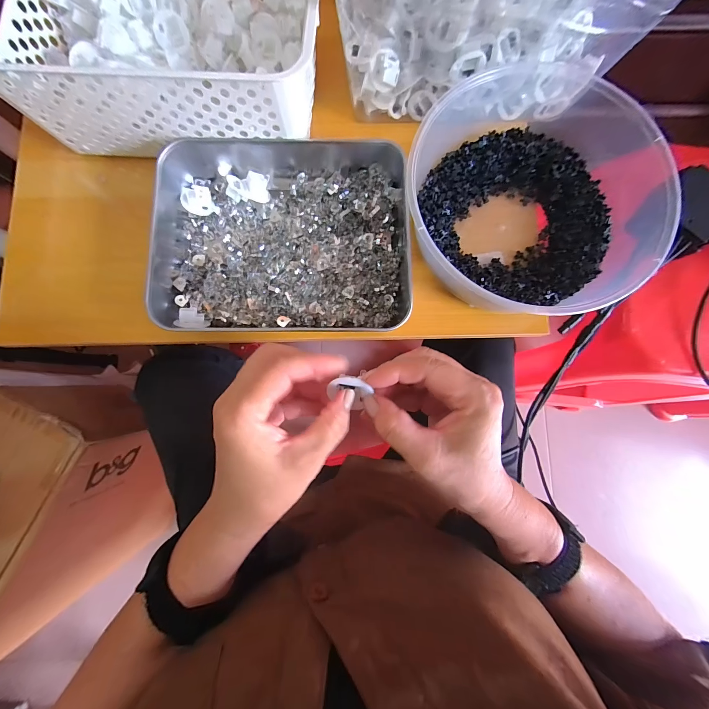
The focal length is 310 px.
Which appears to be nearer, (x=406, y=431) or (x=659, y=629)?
(x=406, y=431)

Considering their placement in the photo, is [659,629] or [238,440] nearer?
[238,440]

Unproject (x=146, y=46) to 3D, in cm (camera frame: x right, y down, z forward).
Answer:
(-21.5, -31.8, 31.5)

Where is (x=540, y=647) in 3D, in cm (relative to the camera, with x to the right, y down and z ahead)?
(10.1, 15.8, 16.6)

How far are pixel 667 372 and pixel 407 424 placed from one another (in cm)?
41.0

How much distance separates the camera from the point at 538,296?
31.5 centimetres

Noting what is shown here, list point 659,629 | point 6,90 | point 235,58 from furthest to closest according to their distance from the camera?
1. point 235,58
2. point 6,90
3. point 659,629

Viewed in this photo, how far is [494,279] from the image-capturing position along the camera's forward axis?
1.068ft

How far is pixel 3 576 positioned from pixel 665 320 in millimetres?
859

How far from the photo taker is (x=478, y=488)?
18.5cm

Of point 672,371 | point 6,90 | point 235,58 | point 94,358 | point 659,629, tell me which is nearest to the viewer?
point 659,629

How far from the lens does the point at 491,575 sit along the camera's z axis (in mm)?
193

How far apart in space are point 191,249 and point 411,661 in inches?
14.96

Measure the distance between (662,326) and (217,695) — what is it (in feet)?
1.794

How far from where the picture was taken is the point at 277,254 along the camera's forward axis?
337mm

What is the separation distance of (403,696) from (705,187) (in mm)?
563

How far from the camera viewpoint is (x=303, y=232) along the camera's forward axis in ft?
1.122

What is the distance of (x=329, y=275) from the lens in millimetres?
335

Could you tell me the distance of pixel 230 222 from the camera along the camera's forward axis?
1.123ft

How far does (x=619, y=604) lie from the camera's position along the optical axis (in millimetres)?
221

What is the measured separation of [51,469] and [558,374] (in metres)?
0.657

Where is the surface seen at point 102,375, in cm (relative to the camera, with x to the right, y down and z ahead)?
(-50.5, 4.2, 61.5)

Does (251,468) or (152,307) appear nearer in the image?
(251,468)
